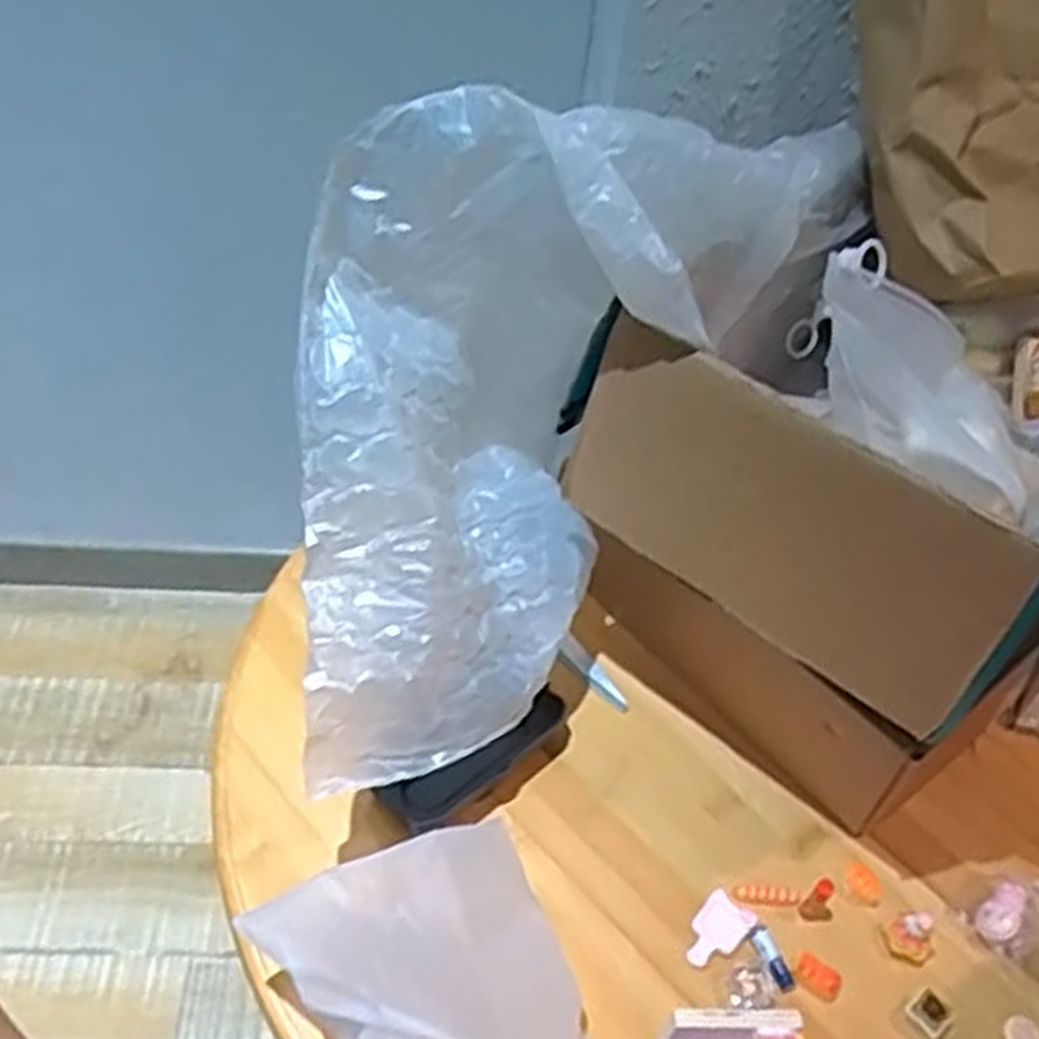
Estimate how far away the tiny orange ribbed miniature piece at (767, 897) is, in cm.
55.2
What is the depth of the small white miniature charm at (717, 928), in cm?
53.6
